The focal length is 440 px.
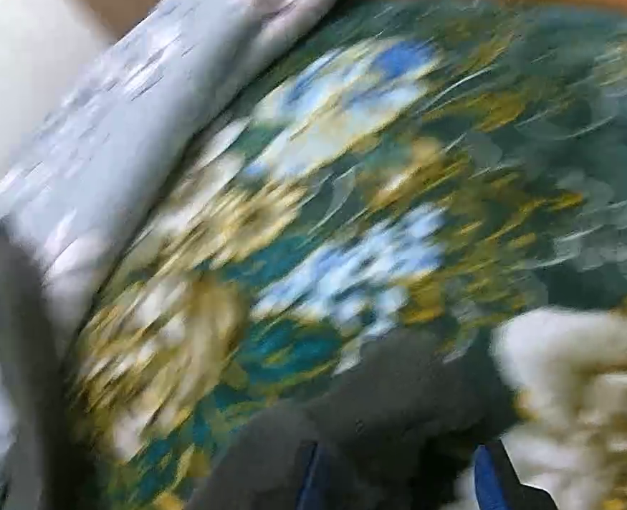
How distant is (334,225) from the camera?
313 mm

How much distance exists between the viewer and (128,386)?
1.105 ft

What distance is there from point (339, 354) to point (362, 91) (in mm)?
255

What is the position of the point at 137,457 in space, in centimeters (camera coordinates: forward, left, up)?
(29.0, 13.9, -14.2)

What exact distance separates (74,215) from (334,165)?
297mm

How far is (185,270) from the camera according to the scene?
37.8 centimetres

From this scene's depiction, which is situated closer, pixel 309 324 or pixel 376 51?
pixel 309 324

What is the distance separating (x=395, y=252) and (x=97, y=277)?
0.323 m

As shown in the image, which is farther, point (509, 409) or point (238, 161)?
point (238, 161)

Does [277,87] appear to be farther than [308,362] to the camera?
Yes

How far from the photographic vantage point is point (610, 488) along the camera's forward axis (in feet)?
0.464

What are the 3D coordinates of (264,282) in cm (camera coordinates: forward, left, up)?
(31.8, 3.5, -1.9)

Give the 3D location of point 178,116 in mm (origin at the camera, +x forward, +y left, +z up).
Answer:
(458, 152, 155)

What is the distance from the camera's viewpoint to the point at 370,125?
35.7cm

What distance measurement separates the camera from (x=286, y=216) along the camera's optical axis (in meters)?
0.346

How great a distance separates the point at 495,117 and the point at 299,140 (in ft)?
0.569

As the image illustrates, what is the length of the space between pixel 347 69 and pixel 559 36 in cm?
20.9

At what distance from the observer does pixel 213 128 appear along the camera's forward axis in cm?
50.3

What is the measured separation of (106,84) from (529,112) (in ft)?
2.601

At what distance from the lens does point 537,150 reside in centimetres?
26.0

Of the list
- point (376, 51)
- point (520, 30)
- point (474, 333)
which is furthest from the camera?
point (376, 51)

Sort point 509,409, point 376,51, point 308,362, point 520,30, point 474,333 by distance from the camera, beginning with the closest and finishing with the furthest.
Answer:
point 509,409
point 474,333
point 308,362
point 520,30
point 376,51

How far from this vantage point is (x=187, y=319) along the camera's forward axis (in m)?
0.340
